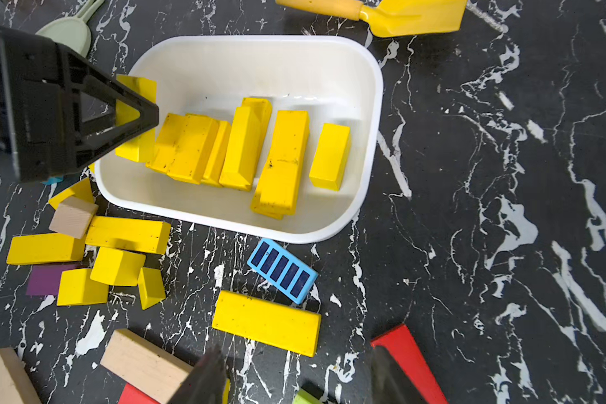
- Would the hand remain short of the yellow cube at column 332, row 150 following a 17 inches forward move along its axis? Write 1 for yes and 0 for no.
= 0
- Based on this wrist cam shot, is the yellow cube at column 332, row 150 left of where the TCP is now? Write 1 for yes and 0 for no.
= 0
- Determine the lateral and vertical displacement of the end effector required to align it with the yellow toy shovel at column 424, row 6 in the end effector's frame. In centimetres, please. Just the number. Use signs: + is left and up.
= -12.6, 12.5
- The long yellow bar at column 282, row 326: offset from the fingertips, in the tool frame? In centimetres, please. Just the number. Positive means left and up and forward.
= 1.3, -10.0, 9.9
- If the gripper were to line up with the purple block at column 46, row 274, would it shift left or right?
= left
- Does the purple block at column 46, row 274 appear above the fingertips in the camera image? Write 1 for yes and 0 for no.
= 1
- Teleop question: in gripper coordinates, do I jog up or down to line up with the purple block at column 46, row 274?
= down
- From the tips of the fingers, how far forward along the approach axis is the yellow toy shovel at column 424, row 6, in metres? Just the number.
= 0.274
